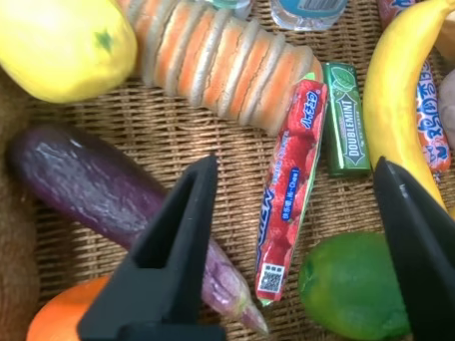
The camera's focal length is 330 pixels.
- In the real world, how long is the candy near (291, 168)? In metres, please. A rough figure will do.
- Somewhere around 0.14 m.
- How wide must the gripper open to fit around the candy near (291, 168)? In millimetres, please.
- About 27 mm.
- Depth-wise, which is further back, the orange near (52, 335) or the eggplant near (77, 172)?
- That's the eggplant.
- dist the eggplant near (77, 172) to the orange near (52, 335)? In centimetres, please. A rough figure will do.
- Looks like 8 cm.
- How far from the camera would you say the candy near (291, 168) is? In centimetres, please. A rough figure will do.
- Around 20 cm.
